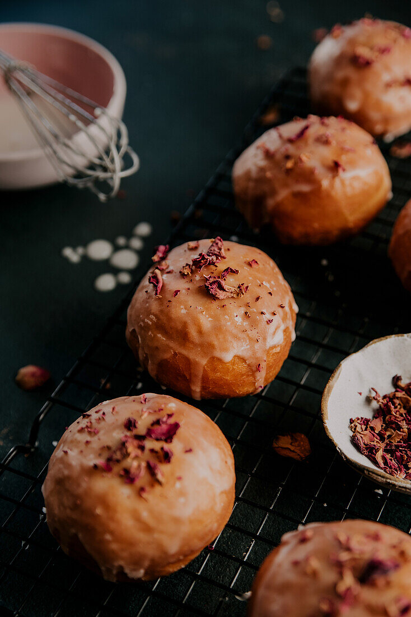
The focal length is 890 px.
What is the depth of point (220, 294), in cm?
41.5
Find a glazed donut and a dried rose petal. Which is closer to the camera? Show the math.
Glazed donut: at (139, 487), depth ~ 36.3 cm
Dried rose petal: at (292, 445), depth ~ 42.8 cm
Depths: 36.3 < 42.8
Closer: glazed donut
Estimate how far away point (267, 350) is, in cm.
42.1
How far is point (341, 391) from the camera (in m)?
0.415
